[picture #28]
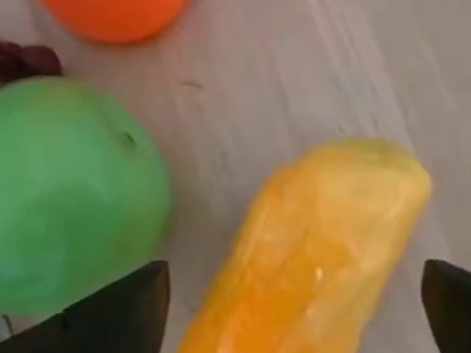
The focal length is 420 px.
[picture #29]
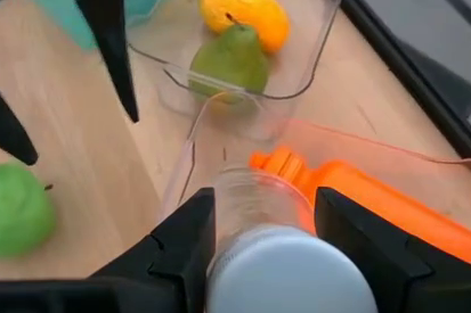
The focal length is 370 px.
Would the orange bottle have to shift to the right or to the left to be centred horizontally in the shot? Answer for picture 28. right
